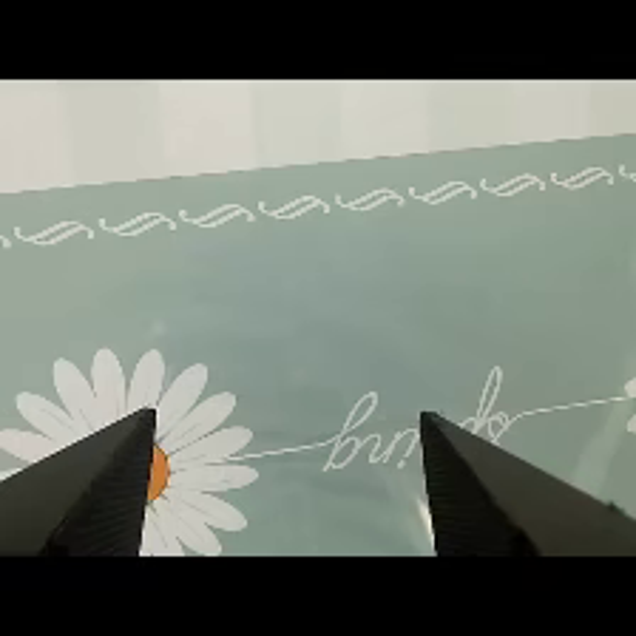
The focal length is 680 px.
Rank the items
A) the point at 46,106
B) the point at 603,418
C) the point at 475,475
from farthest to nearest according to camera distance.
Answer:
1. the point at 603,418
2. the point at 46,106
3. the point at 475,475

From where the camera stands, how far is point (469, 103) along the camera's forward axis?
12.08 inches

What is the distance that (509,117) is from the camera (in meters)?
0.311

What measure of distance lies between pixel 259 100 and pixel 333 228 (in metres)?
0.064

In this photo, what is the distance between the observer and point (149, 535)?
322mm

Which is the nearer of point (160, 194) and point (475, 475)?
point (475, 475)

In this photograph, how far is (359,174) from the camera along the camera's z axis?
305 millimetres

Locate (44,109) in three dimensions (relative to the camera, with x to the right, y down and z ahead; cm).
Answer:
(-10.3, -9.0, 27.8)

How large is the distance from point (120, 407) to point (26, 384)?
4.1 cm

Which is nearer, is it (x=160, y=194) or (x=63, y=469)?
(x=63, y=469)

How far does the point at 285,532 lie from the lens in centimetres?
33.5

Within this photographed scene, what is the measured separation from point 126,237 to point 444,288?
5.79 inches

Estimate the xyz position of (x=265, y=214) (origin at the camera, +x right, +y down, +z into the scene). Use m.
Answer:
(-0.014, -0.051, 0.301)

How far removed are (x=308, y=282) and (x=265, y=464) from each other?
8.9 centimetres

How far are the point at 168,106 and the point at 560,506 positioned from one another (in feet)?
0.812

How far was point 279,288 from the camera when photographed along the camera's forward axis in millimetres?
309

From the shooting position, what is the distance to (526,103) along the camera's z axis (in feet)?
1.022

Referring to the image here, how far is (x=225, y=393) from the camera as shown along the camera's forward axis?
0.315 m

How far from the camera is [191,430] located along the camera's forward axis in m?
0.316

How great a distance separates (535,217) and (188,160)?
163mm

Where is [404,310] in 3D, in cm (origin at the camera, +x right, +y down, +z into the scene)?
(5.1, -0.9, 32.1)

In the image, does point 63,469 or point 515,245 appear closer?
point 63,469

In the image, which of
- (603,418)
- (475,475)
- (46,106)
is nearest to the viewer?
(475,475)
